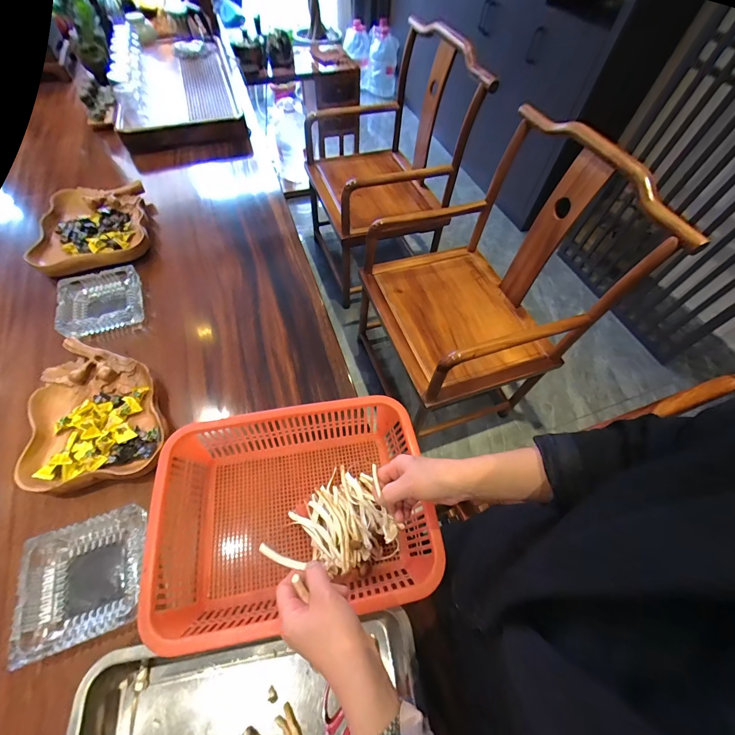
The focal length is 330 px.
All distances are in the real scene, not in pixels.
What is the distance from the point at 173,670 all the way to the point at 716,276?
216.9 centimetres

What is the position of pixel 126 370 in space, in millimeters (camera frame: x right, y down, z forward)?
(-456, 5, 629)

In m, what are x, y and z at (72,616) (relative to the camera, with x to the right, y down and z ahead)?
(-0.399, 0.337, 0.450)

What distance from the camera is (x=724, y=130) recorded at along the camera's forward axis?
0.388 meters

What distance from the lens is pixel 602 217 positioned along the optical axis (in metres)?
1.900

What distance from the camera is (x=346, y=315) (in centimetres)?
169.9

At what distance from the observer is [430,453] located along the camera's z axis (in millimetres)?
1359

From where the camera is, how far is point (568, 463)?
0.347 m

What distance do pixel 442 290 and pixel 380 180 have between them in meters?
0.479

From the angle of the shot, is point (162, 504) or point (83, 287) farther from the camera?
point (83, 287)

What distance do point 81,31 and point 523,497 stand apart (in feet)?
6.856

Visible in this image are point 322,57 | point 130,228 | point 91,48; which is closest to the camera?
point 130,228

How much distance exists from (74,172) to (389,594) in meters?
1.475

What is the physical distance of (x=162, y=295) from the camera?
0.775 meters

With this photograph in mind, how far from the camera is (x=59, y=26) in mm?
1381

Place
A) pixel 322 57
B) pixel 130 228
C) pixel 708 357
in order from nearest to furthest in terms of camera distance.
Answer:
pixel 130 228, pixel 708 357, pixel 322 57

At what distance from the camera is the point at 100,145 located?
3.699 feet

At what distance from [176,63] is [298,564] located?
6.636ft

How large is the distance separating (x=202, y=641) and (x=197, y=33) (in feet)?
6.831

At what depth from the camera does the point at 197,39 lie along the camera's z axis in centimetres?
141.0

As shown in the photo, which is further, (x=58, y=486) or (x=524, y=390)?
(x=524, y=390)

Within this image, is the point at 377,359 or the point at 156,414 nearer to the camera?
the point at 156,414

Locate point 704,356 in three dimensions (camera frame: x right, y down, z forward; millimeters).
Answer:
(1600, -54, 1582)
